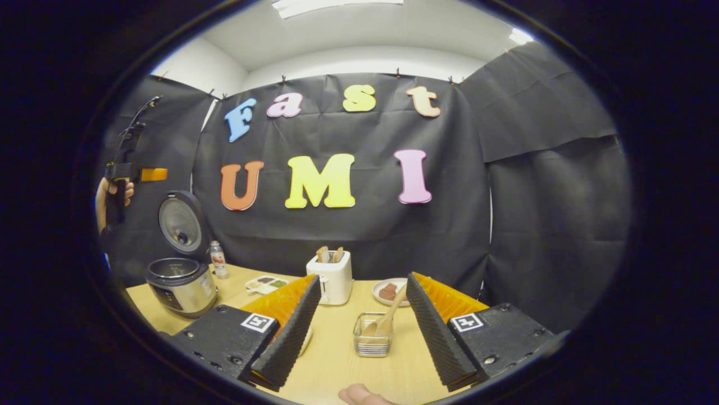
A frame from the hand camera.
please estimate depth for the small bottle at (217, 260) ~57 cm
Can you tell me whether the divided dish at (267, 282) or the white toaster at (333, 276) is closer to the camera? the white toaster
Depth-wise, which is further back, the point at (373, 178) or the wooden spoon at (387, 318)? the point at (373, 178)
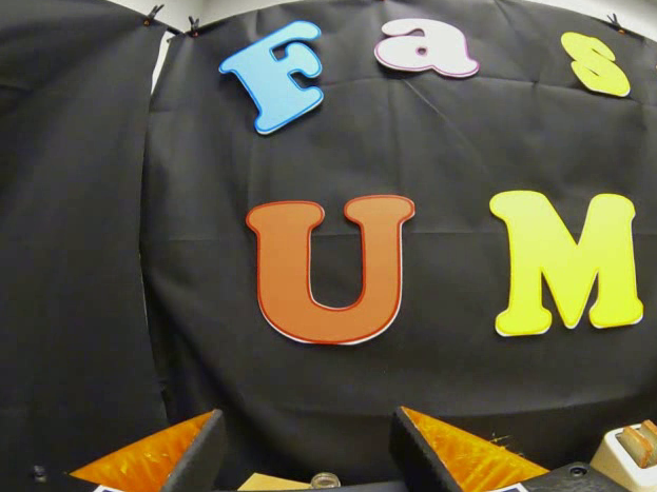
please estimate depth for the point at (322, 306) ~62 cm
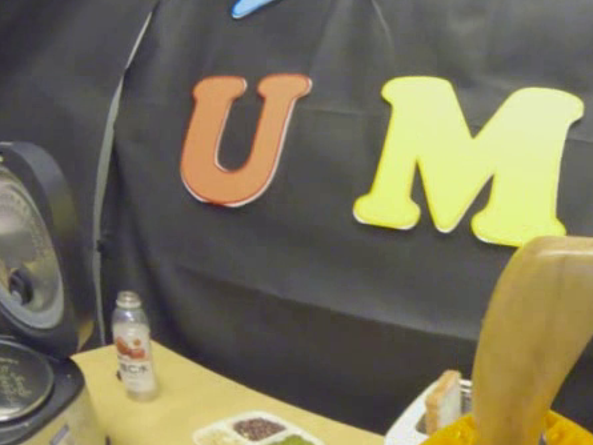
please estimate depth for the upright wooden spoon at (539, 343) ~8 cm
